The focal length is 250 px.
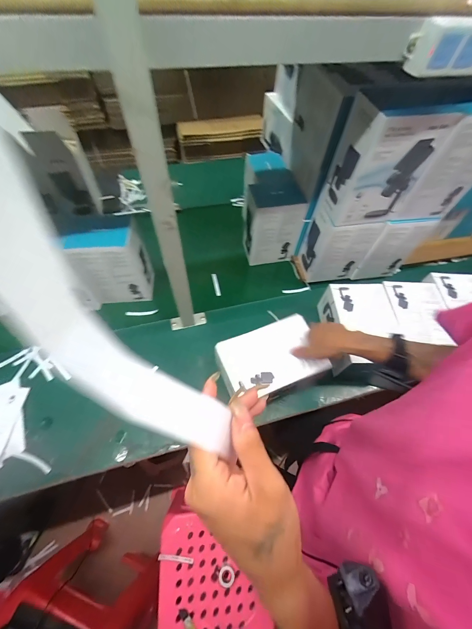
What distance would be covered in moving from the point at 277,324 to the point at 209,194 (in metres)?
0.96

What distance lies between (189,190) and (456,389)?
132.4 centimetres

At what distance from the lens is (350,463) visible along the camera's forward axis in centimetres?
37.3

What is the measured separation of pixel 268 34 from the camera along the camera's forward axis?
0.934ft

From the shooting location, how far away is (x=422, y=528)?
212 mm

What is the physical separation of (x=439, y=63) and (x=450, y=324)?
1.091ft

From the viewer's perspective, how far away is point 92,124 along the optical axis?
103.3 cm

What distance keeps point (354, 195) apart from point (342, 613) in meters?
0.61

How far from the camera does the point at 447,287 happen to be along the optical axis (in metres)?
0.68

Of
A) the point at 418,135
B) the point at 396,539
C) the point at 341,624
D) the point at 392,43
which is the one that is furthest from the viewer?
the point at 418,135

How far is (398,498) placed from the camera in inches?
10.08

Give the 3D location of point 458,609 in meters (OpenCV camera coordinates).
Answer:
(0.141, 0.188, 0.160)

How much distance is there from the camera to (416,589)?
0.19 m

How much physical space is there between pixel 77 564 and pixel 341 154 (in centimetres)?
138.0

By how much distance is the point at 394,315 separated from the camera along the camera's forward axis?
634 mm

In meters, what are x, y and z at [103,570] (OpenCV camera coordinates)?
(-0.470, 0.905, 0.890)

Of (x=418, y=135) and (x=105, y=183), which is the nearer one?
(x=418, y=135)

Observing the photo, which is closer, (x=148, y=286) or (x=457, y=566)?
(x=457, y=566)

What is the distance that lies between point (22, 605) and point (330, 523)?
801 millimetres

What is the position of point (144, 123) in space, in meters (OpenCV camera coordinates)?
(-0.110, -0.231, 0.303)

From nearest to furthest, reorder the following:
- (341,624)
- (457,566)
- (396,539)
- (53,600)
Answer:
(457,566)
(341,624)
(396,539)
(53,600)

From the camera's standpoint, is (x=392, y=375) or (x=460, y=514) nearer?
(x=460, y=514)

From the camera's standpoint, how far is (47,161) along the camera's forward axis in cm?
75.5
